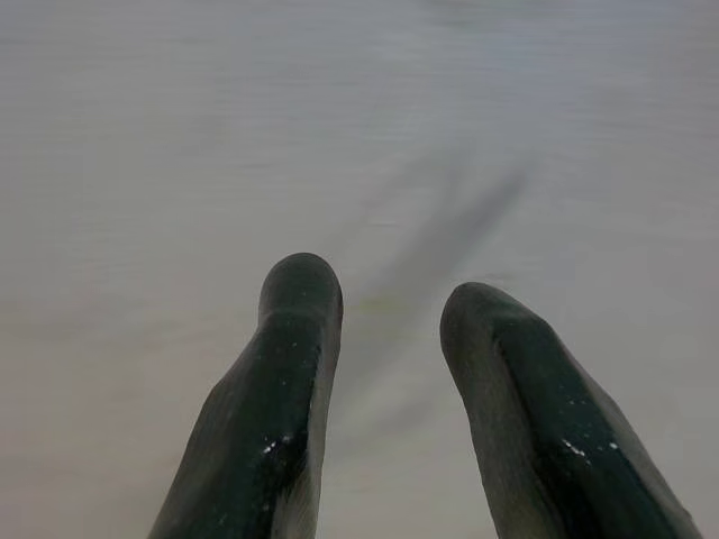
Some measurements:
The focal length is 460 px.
Query: Out of the surface at column 206, row 122 and the surface at column 300, row 356, which one is the farther away?
Result: The surface at column 206, row 122
Query: I want the one farther from the camera, the surface at column 511, row 394 or the surface at column 569, row 89.
Result: The surface at column 569, row 89
Query: Distance, the surface at column 511, row 394 to the surface at column 454, row 271? (in cm)
Result: Around 20.9 centimetres
Query: Please verify whether the lens is less than 20 centimetres from the surface at column 454, row 271. Answer yes or no.
Result: No
Query: Give me the range from the camera to the surface at column 494, row 53. (in cm)
Result: Around 20.0 centimetres
Query: How much distance separates the camera from the surface at column 358, row 97? (in cm)
Result: Around 21.3 centimetres
